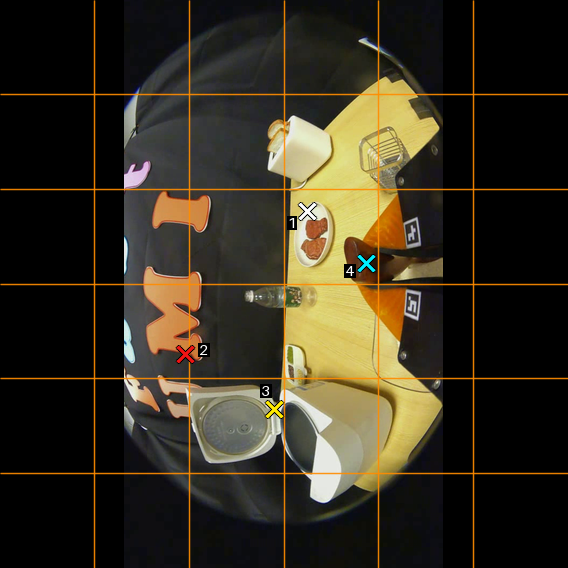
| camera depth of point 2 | 21.5 in |
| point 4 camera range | 3.4 in |
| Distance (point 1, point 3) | 23.6 in |
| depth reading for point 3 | 13.9 in |
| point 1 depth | 20.3 in |
